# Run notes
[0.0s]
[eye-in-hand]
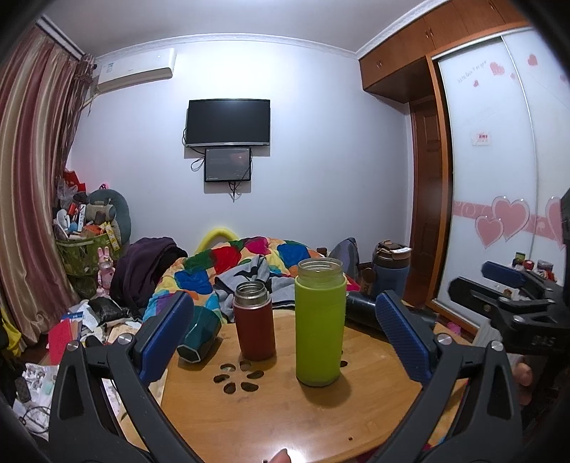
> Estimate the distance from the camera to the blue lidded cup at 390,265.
38.6 cm
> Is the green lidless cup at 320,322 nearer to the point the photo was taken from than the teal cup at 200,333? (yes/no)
Yes
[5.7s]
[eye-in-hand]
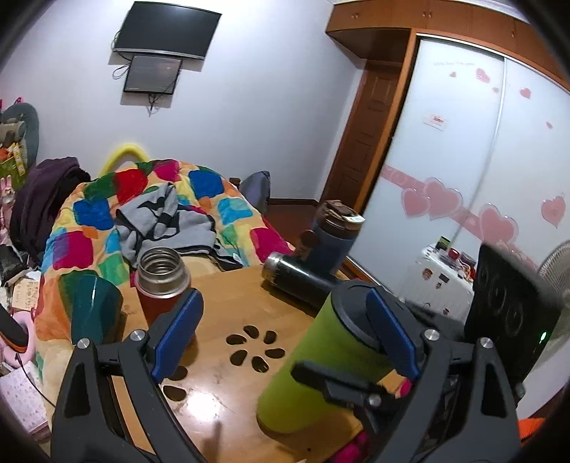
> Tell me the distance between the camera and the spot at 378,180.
149.6 cm
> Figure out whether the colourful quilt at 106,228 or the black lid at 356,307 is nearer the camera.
The black lid
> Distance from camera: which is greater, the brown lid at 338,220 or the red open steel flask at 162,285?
The brown lid
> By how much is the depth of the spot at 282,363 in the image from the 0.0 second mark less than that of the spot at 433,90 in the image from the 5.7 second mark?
70.4 cm
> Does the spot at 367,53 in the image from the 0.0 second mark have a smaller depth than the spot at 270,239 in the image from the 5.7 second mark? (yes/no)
No
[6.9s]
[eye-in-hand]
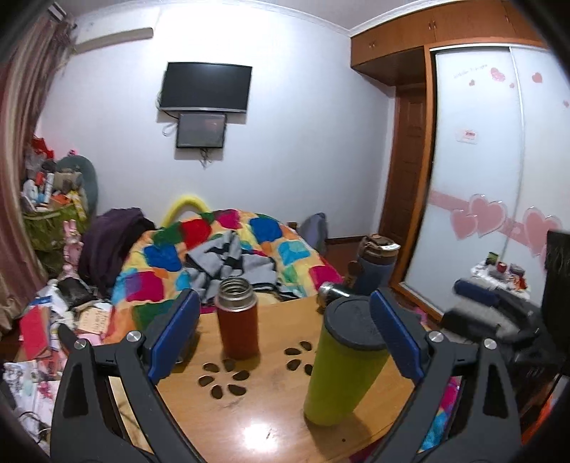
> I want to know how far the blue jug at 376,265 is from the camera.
39.2 cm
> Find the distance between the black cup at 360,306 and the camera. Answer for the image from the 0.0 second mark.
38.6 cm
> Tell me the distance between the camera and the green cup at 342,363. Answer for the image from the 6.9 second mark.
13.8 cm
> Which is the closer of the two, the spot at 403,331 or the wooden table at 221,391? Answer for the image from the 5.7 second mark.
The spot at 403,331
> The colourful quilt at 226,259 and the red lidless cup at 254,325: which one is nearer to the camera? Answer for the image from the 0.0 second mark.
The red lidless cup
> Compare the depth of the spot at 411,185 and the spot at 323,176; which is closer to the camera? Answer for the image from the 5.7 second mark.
The spot at 411,185
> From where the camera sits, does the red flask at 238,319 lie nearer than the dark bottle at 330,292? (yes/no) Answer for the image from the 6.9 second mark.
Yes
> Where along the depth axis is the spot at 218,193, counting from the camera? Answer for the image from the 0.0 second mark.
188.5 cm
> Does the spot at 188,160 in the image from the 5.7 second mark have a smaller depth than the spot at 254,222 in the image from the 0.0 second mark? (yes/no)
Yes
